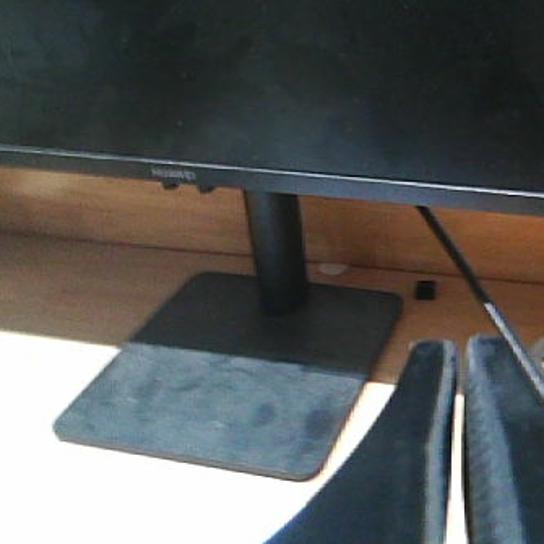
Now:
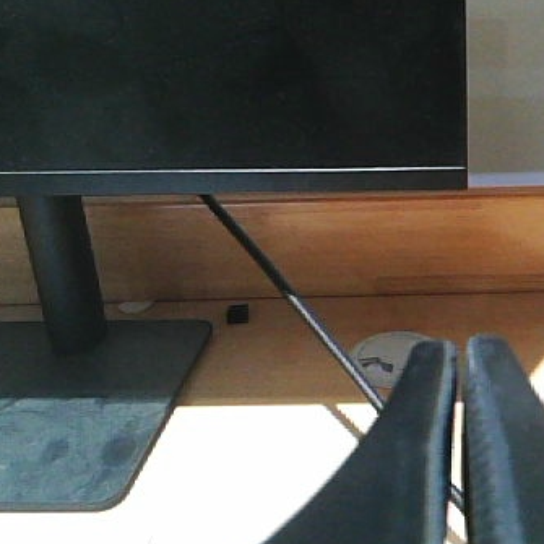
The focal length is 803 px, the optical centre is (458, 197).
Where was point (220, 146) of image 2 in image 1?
[434, 162]
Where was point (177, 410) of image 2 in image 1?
[369, 387]
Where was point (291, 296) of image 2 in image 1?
[487, 304]
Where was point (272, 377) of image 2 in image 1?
hidden
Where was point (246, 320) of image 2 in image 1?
[432, 298]
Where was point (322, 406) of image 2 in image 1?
hidden
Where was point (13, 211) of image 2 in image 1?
hidden
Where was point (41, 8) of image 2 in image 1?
[280, 20]
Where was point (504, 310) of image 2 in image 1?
out of view
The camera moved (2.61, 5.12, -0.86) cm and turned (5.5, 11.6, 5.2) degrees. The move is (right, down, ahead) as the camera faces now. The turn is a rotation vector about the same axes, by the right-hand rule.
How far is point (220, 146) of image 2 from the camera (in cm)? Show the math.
In image 1: (434, 162)
Lens distortion: small
With the camera's turn undone = (434, 162) rotated by (-5.5, -11.6, -5.2) degrees = (268, 249)
Parallax in y = 249 - 146 = 103 px
Pixels from centre = 249 - 197 = 52 px
Depth = (focal length · move down - pixels from centre · move ahead) / parallax = (803 · 5.12 - 52 · (-0.86)) / 103 = (4111.36 - (-44.72)) / 103 = 4156.08 / 103 = 40.4 cm
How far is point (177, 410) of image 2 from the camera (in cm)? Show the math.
In image 1: (369, 387)
Lens distortion: small
With the camera's turn undone = (369, 387) rotated by (-5.5, -11.6, -5.2) degrees = (216, 497)
Parallax in y = 497 - 410 = 87 px
Pixels from centre = 497 - 197 = 300 px
Depth = (focal length · move down - pixels from centre · move ahead) / parallax = (803 · 5.12 - 300 · (-0.86)) / 87 = (4111.36 - (-258)) / 87 = 4369.36 / 87 = 50.2 cm
